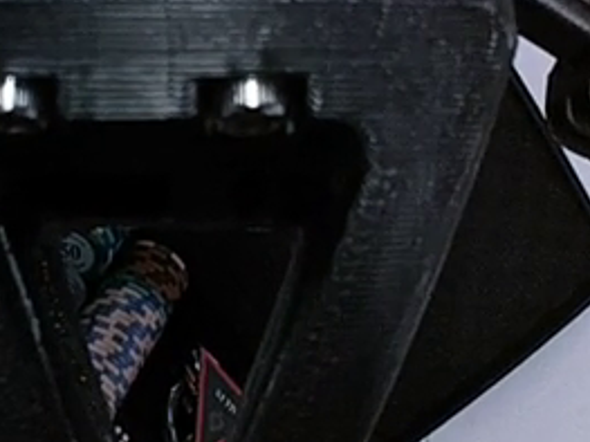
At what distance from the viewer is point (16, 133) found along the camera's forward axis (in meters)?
0.060

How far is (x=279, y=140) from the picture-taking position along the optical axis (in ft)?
0.209

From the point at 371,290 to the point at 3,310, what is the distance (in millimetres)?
31

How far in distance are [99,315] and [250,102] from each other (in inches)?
12.06

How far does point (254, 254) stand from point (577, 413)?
0.286m

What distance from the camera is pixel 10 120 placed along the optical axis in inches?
2.30

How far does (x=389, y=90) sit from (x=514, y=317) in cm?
45.1

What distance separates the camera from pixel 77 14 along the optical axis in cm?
5.7

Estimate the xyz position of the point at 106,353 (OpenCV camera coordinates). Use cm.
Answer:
(-8.4, 6.1, 33.7)

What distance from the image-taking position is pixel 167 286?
0.377 metres

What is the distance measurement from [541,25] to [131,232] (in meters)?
0.309

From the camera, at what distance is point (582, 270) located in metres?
0.479

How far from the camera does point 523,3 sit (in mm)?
100

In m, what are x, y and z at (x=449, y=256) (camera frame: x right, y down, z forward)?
(0.093, 0.022, 0.457)

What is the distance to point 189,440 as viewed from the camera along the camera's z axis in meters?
0.387

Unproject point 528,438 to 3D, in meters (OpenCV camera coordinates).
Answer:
(0.180, 0.166, 0.553)

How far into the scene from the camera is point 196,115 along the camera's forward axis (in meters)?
0.061
